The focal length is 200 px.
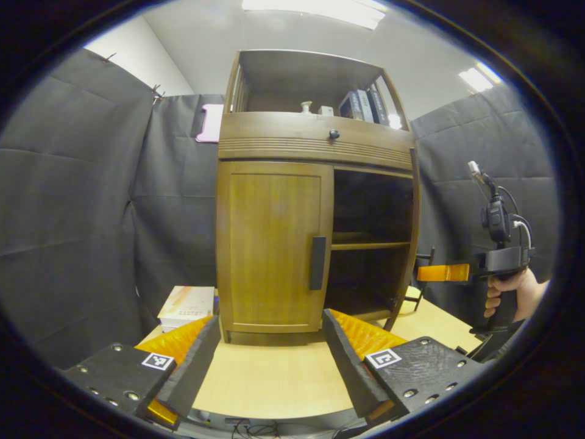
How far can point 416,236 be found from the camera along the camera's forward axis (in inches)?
5.93

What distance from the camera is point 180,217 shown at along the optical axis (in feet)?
0.86

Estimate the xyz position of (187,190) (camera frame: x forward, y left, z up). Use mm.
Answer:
(264, 159, 52)

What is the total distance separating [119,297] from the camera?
17.4 cm

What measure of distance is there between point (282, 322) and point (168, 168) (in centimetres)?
28.9

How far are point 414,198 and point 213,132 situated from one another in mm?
307

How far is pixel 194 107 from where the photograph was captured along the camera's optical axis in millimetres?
268

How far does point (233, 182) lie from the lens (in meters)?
0.13

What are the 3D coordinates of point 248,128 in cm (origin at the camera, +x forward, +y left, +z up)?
(12.9, 3.1, 7.7)

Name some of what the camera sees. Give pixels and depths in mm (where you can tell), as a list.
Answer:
- shoe cabinet [314,201]: 138 mm
- light wood table [269,378]

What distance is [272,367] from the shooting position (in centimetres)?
12.1

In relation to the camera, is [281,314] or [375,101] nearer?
[281,314]

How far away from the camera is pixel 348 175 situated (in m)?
0.16

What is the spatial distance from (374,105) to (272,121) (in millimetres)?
138

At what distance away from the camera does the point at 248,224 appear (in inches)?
5.27

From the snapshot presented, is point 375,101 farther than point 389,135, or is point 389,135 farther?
point 375,101

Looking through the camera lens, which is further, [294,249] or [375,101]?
[375,101]
